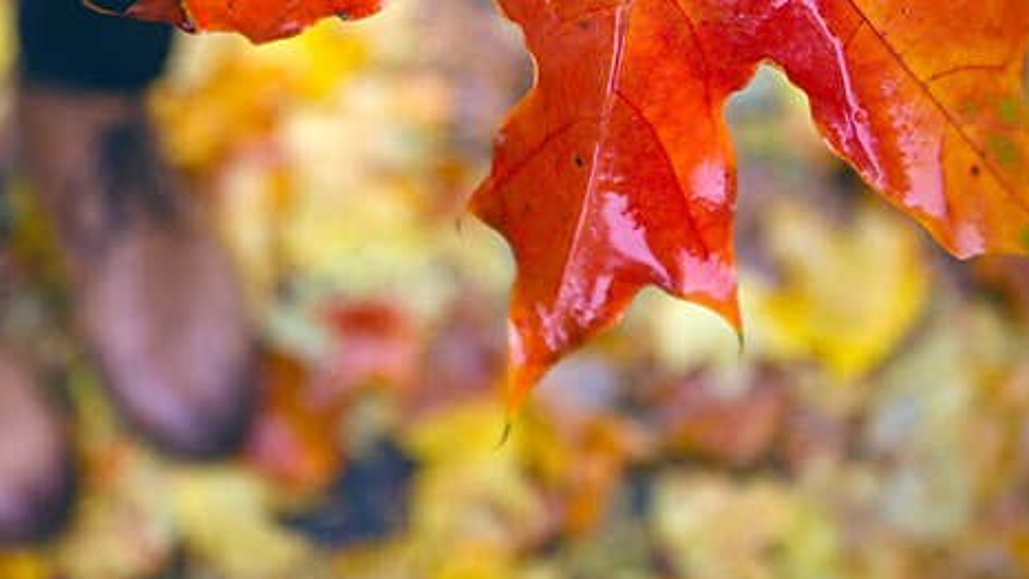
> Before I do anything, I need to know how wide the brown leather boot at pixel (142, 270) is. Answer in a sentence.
The true width of the brown leather boot at pixel (142, 270) is 8.1 centimeters.
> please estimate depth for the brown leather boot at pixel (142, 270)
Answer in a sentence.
Measured from the camera, the brown leather boot at pixel (142, 270) is 112.3 centimeters away.
